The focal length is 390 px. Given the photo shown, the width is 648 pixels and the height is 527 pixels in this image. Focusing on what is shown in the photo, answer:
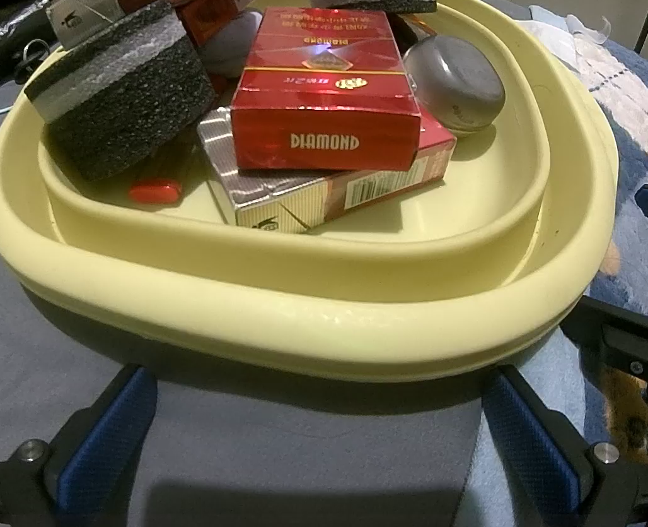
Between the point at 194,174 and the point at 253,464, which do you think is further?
the point at 194,174

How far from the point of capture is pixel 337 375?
0.274ft

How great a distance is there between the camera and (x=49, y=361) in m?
0.104

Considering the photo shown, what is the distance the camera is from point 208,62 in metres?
0.165

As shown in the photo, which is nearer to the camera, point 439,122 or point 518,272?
point 518,272

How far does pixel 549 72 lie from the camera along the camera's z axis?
15.2cm

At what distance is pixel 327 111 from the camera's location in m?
0.104

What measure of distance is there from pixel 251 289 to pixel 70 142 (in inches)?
3.88

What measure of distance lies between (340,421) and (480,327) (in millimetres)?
47

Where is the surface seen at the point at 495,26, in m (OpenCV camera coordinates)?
(0.106, -0.144, 0.189)

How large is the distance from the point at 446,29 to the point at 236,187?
0.594 feet

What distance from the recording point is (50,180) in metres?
0.108

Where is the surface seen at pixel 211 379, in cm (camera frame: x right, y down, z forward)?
(-3.2, 3.4, 10.6)

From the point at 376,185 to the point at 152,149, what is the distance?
8.1 centimetres

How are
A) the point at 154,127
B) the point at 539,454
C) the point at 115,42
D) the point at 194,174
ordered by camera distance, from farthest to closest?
the point at 194,174
the point at 154,127
the point at 115,42
the point at 539,454

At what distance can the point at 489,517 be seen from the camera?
8.4 centimetres

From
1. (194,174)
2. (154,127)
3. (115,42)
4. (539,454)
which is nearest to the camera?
(539,454)

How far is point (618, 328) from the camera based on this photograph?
9.7 centimetres

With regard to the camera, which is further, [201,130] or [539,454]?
[201,130]

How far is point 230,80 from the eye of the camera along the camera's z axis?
0.173m

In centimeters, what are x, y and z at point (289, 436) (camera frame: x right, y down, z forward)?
(-0.9, 4.7, 9.8)

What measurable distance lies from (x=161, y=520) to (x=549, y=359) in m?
0.125
